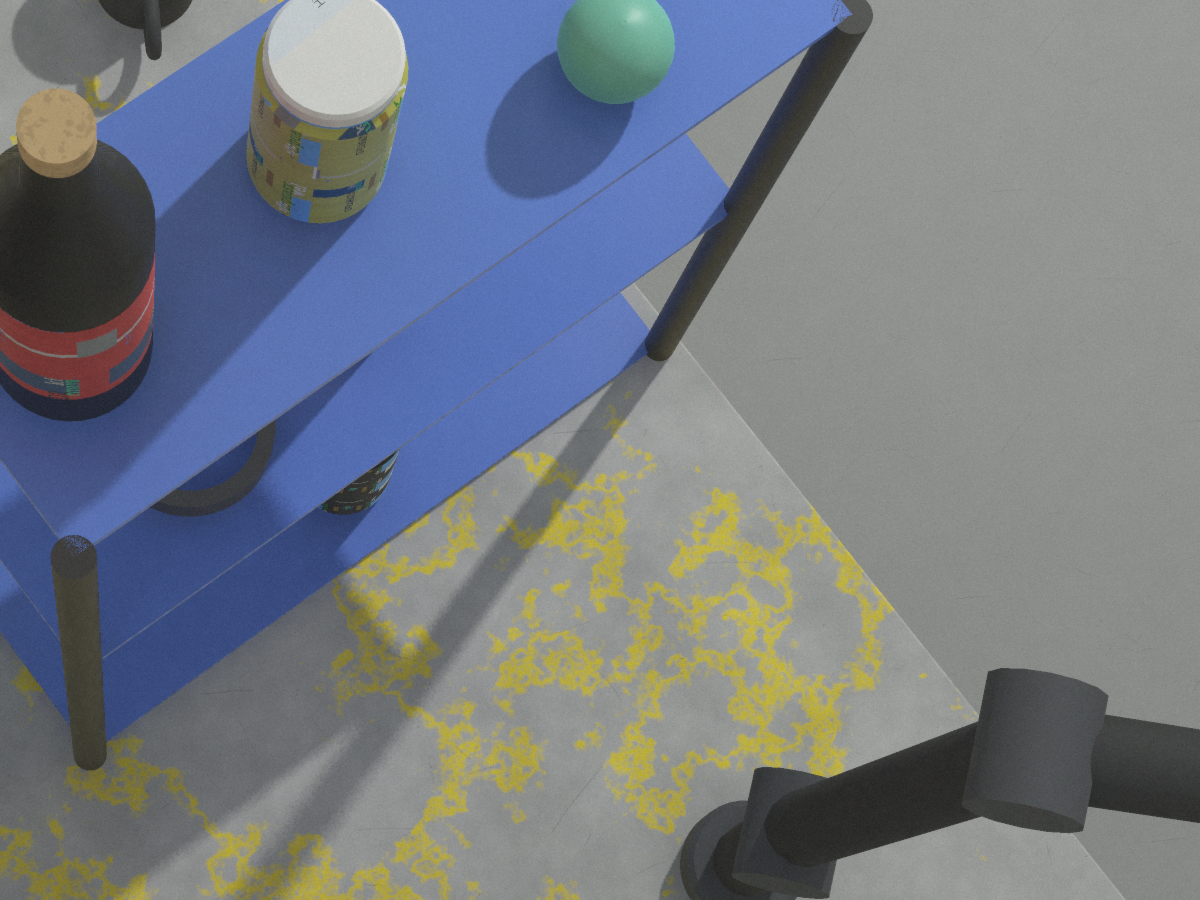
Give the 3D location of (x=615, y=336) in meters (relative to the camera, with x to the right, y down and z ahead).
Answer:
(0.011, -0.077, 2.172)

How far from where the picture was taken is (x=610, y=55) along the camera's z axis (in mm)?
1516

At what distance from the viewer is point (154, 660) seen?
2.075 meters

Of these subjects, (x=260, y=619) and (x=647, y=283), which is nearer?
(x=260, y=619)

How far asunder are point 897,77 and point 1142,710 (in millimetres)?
614

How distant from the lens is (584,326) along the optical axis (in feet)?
7.120

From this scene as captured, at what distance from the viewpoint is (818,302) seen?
2.857 m

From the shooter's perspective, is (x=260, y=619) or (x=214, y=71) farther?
(x=260, y=619)

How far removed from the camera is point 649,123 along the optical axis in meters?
1.566

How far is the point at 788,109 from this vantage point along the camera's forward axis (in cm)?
170.9

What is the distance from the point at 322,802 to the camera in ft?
6.806

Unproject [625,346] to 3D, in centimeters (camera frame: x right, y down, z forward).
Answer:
(1.7, -7.0, 217.1)

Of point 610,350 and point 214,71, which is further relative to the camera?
point 610,350

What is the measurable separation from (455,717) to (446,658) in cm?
4.0

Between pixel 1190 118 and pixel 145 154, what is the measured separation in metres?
1.624

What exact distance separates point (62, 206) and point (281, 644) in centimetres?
87.0

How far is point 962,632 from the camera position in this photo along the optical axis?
2.802 metres
